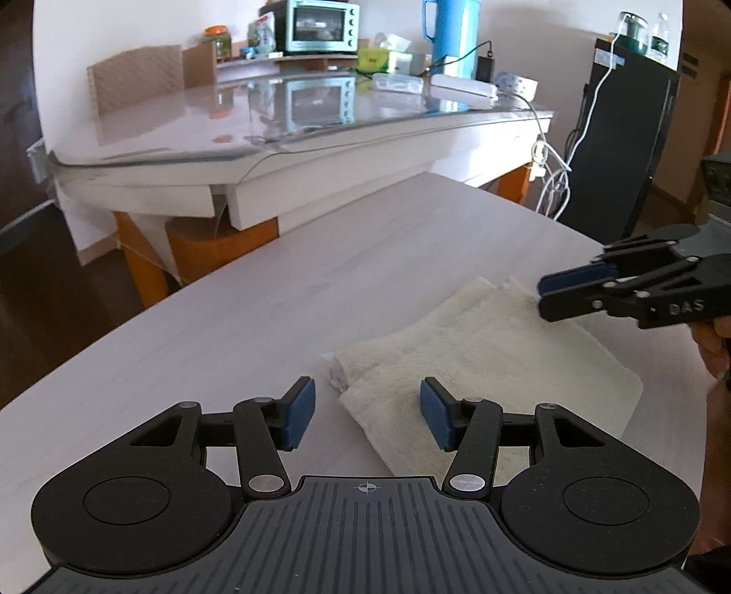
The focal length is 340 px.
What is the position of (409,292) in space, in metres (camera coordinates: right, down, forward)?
(0.031, -0.007, 0.246)

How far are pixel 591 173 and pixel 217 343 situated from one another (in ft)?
3.53

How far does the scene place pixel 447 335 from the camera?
7.62 inches

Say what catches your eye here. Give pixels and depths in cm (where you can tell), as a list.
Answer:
- blue jug (450, 34): 69.0 cm
- mint toaster oven (322, 25): 126.7 cm
- glossy glass-topped table (283, 114)

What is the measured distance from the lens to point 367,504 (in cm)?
5.4

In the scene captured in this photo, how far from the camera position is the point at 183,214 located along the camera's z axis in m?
0.23

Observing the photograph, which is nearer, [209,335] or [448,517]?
[448,517]

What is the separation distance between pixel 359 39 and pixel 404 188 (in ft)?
5.36

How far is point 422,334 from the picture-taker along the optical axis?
201mm

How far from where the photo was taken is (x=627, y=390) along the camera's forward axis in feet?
0.55

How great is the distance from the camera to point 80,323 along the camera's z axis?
1023 mm

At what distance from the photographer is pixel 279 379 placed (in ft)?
0.60

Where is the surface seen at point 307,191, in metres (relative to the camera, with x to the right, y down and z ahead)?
(-0.050, -0.095, 0.279)

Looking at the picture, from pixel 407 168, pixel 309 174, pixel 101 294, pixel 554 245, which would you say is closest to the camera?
pixel 309 174

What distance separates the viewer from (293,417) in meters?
0.10

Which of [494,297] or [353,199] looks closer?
[494,297]

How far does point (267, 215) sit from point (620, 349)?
0.30 metres

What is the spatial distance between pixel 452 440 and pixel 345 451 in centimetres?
7.4
